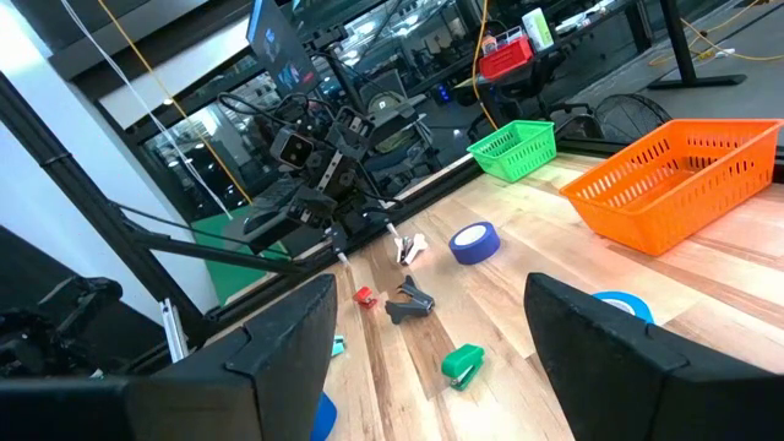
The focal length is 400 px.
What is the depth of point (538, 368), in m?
0.310
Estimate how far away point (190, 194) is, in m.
3.383
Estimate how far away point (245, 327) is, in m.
0.074
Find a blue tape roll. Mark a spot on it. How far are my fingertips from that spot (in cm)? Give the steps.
Where the fingertips would meet: at (438, 289), depth ≈ 10.9 cm
Blue tape roll: at (474, 244), depth ≈ 49.0 cm
Ahead = object depth - fingertip depth = 49.0 - 10.9 = 38.1 cm
Right of the fingertips ≈ 8.2 cm
Down from the fingertips ≈ 1.0 cm
Straight-line distance = sqrt(ahead^2 + right^2 + down^2) = sqrt(38.1^2 + 8.2^2 + 1.0^2) = 39.0 cm
